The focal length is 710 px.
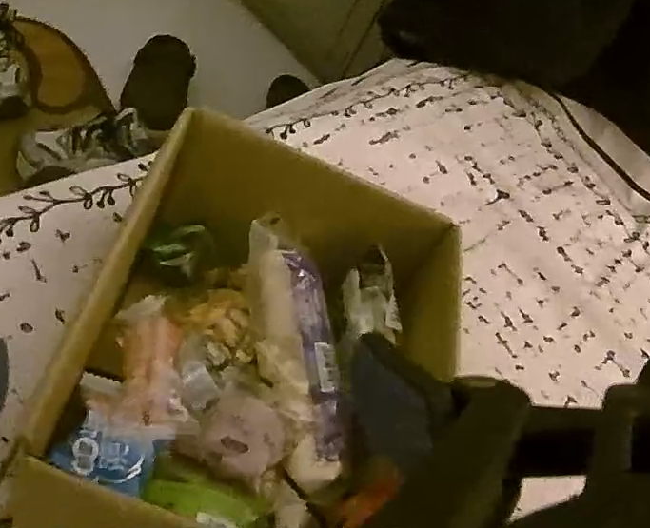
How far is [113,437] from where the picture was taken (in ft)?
0.895

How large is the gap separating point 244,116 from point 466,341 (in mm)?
920

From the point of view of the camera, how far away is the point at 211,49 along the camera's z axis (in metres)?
1.363

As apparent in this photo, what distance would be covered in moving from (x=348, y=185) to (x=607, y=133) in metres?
0.418

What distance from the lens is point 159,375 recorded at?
0.937ft

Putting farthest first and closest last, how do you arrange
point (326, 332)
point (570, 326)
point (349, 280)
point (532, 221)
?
point (532, 221), point (570, 326), point (349, 280), point (326, 332)

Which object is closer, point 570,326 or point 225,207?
point 225,207

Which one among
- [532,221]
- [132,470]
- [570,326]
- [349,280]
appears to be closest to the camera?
[132,470]

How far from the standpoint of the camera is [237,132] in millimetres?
345

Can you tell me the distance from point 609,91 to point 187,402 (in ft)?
1.727

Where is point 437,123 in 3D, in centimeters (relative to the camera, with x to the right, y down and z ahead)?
(9.6, -11.5, 57.9)

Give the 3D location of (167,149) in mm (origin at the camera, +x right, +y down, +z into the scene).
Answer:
(-71, -52, 315)

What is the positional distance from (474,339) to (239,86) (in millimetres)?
989

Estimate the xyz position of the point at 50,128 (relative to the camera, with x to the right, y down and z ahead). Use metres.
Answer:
(-0.424, -0.208, 1.028)

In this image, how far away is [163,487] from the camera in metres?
0.275

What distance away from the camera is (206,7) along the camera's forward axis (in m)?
1.455

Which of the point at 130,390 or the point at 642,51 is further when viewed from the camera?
the point at 642,51

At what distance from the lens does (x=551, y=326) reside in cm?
49.8

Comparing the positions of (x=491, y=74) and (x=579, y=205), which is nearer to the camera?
(x=579, y=205)

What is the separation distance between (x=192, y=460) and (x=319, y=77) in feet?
4.147

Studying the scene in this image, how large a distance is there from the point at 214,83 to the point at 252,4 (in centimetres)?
33.4

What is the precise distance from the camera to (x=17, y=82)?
975 mm

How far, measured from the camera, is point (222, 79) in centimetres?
131.8
